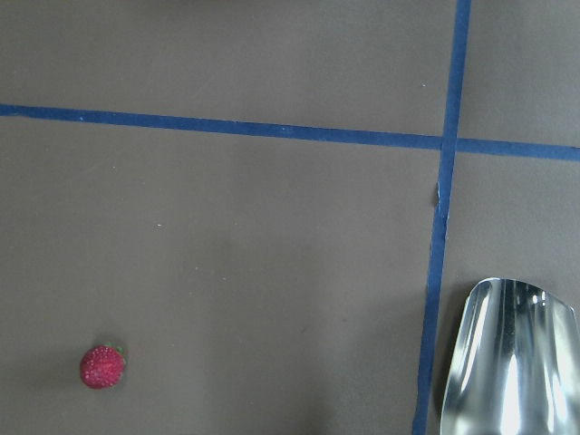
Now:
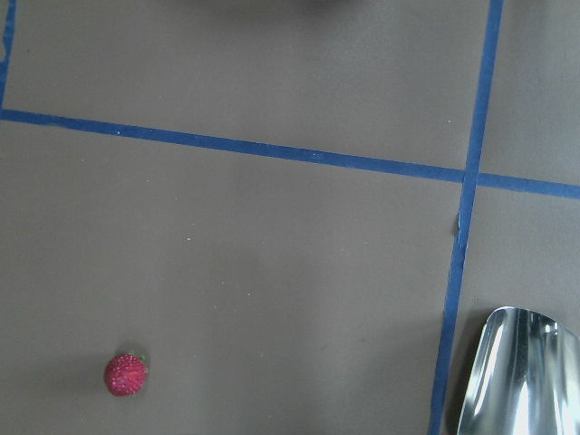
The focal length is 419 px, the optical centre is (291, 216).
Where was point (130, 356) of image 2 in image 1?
[105, 348]
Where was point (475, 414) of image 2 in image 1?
[461, 391]
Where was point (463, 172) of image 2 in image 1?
[441, 139]
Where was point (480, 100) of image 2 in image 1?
[456, 60]
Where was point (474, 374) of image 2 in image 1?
[458, 349]
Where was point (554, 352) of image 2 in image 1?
[542, 324]
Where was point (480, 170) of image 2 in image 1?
[459, 136]
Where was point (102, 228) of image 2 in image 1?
[71, 218]
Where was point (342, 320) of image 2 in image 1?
[321, 300]
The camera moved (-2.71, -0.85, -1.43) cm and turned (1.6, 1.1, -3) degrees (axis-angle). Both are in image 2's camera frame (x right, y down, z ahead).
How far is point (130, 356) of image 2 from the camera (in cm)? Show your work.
Match in image 1: (105, 348)
Lens distortion: small
Without the rotation = (105, 348) rotated by (-1.6, -1.1, 3) degrees = (86, 352)
Parallax in x = 86 - 130 = -44 px
Pixels from centre = 86 - 291 = -205 px
Depth = (focal length · move right - pixels from centre · move ahead) / parallax = (419 · (-2.71) - (-205) · (-1.43)) / (-44) = (-1135.49 - 293.15) / (-44) = -1428.64 / (-44) = 32.5 cm
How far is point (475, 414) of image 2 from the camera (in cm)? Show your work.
Match in image 1: (461, 391)
Lens distortion: small
Without the rotation = (461, 391) rotated by (-1.6, -1.1, 3) degrees = (444, 412)
Parallax in x = 444 - 475 = -31 px
Pixels from centre = 444 - 291 = 153 px
Depth = (focal length · move right - pixels from centre · move ahead) / parallax = (419 · (-2.71) - 153 · (-1.43)) / (-31) = (-1135.49 - (-218.79)) / (-31) = -916.7 / (-31) = 29.6 cm
